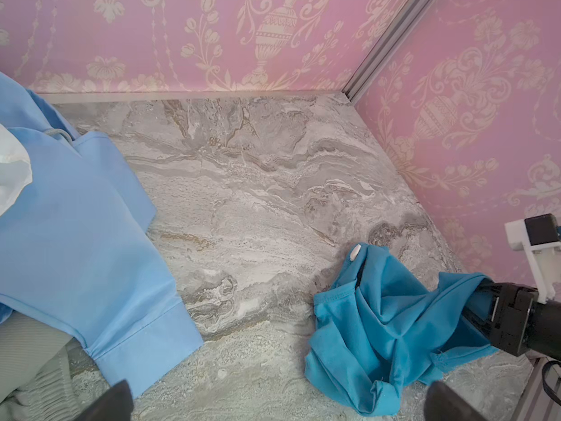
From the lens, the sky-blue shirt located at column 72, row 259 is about 10 inches away.
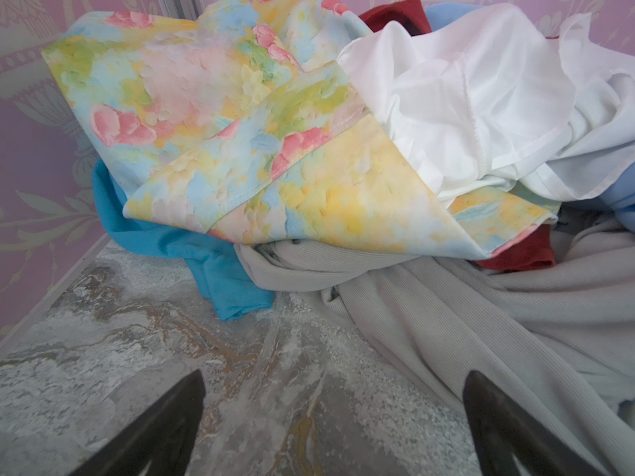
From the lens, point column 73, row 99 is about 7 inches away.
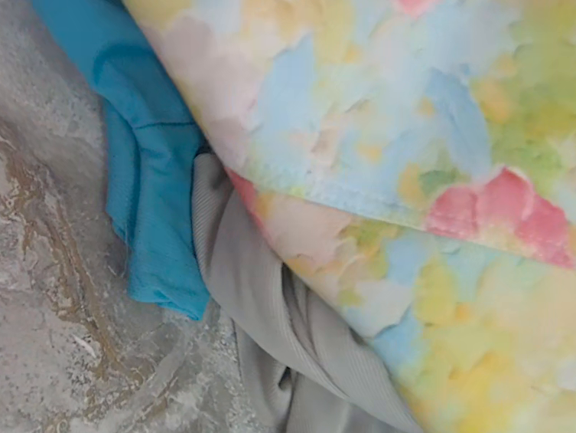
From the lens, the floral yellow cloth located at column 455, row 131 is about 7 inches away.
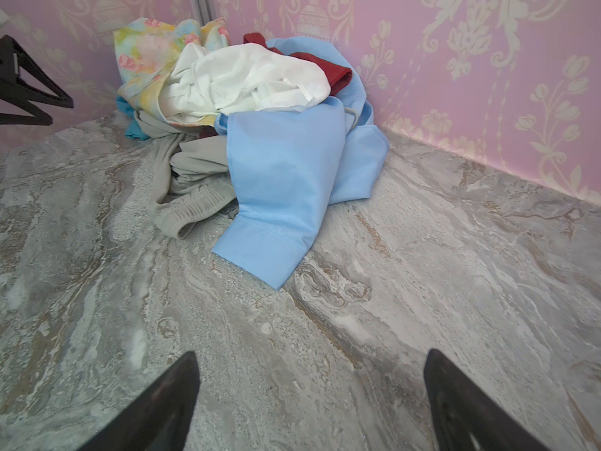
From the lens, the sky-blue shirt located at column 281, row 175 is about 11 inches away.
